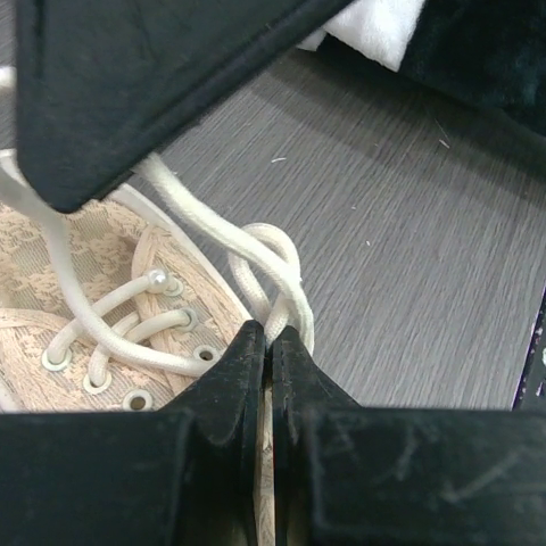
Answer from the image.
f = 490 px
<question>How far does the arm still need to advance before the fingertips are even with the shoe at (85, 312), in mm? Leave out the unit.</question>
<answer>6</answer>
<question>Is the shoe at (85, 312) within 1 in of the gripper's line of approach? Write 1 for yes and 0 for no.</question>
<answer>0</answer>
